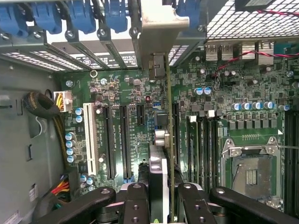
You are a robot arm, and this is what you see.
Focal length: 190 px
<question>Where along the depth axis is the empty CPU socket at (251, 171), counting from the camera in cm? Just the number.</question>
<answer>23.5</answer>
<question>Where along the depth axis is the spot at pixel (12, 184), counting from the camera in cm? Just the number.</question>
<answer>14.8</answer>
<question>Where along the depth axis is the spot at pixel (129, 55), counting from the camera in cm? Just the number.</question>
<answer>16.3</answer>
<question>Where along the depth axis is the spot at pixel (189, 103), counting from the camera in cm? Just the number.</question>
<answer>23.0</answer>
<question>Where along the depth axis is the spot at pixel (277, 53), counting from the camera in cm? Just the number.</question>
<answer>22.0</answer>
<question>Where along the depth axis is the spot at pixel (206, 97), counting from the camera in cm? Just the number.</question>
<answer>22.9</answer>
<question>How much farther from the viewer is the spot at pixel (242, 50) than the spot at pixel (135, 199) in cm? Just the number.</question>
<answer>10.8</answer>
